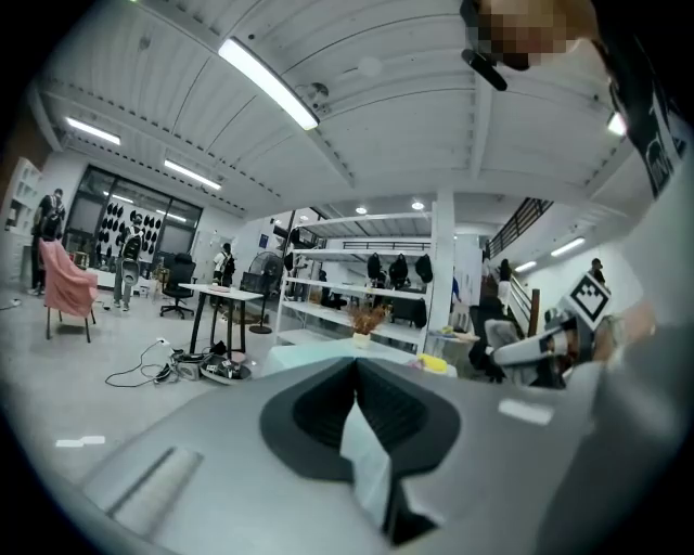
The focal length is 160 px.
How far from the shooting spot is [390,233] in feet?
7.459

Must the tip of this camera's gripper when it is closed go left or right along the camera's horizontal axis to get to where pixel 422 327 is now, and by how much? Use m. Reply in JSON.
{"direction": "right", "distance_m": 0.662}

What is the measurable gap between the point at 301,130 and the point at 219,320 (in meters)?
3.362

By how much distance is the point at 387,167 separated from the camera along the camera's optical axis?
2240 mm

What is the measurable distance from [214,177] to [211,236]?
4.983ft

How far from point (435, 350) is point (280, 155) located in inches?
135.07

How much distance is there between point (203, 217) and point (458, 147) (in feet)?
17.565

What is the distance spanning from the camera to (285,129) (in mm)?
1649

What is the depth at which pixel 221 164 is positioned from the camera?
2213 mm

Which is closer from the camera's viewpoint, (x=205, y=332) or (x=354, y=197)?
(x=205, y=332)

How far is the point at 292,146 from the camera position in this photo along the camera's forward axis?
1972mm

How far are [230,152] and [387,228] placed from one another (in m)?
2.867

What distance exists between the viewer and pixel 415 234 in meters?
2.146

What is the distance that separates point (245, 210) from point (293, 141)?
319.0 cm

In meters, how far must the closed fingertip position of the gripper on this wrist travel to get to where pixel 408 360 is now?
0.793

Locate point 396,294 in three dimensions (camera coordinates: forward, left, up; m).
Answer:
(1.575, -0.458, -0.191)

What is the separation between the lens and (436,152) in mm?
1730

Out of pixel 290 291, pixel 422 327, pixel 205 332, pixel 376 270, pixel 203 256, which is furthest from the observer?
pixel 290 291

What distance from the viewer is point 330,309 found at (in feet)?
7.940

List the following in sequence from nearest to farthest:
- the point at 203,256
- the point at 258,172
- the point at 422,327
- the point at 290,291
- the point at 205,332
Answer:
the point at 422,327 → the point at 205,332 → the point at 258,172 → the point at 203,256 → the point at 290,291

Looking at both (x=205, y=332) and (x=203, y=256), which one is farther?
(x=203, y=256)

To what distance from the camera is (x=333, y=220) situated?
2.107 meters

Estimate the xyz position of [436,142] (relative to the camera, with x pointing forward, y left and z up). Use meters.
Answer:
(1.581, -1.089, 1.674)

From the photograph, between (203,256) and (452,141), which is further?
(203,256)

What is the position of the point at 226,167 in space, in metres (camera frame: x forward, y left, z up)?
(2.314, 2.336, 2.036)

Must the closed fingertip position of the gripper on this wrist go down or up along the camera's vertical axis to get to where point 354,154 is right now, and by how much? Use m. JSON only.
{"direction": "up", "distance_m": 1.815}

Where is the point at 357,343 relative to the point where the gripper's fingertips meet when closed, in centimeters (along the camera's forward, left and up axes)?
(74.6, -3.2, -32.0)
